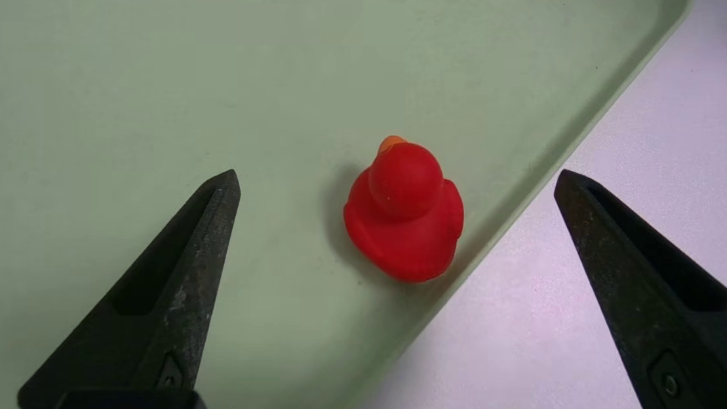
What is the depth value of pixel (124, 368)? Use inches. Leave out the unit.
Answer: 2.5
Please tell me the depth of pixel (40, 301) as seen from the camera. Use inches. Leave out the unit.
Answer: 6.3
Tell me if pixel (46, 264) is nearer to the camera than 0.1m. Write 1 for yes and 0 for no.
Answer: 0
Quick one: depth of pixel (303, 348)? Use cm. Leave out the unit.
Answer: 16.7
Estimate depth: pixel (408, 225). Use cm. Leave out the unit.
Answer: 15.7
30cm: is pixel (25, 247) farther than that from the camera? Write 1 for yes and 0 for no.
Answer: 0
